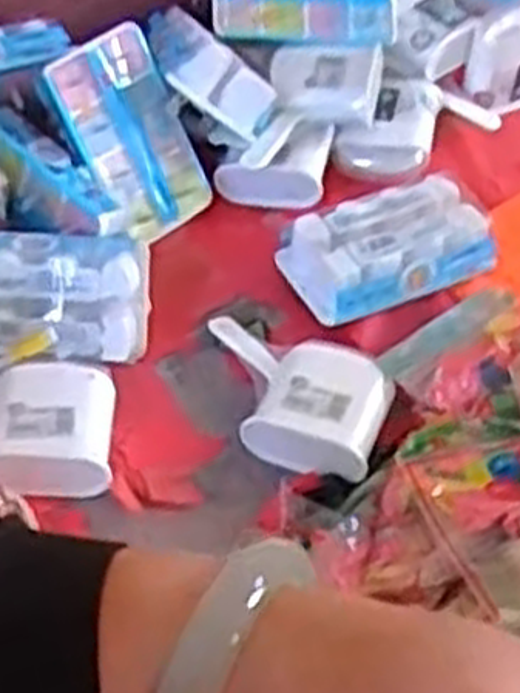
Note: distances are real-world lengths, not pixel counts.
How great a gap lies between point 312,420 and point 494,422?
14.8cm

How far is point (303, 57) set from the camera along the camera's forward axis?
117.3 centimetres

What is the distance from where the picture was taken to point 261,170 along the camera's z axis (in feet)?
3.75

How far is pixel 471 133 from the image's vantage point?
125.6cm

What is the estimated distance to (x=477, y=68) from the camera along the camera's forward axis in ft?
4.12

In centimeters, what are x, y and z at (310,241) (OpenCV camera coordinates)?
(4.5, -9.3, 105.9)

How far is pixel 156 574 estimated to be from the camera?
284mm

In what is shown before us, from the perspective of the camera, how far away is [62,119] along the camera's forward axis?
42.11 inches

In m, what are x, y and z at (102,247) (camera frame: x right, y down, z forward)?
(-0.136, -0.085, 1.037)

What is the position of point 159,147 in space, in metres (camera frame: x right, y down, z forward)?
(-0.091, -0.181, 1.093)

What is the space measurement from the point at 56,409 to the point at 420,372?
0.991ft

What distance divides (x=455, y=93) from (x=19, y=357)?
0.56 m

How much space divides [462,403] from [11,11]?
0.55m

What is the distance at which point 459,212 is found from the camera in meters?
1.09

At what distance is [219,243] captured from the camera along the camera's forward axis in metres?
1.15

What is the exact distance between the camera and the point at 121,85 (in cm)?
109.0

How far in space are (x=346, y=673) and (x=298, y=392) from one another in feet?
2.38
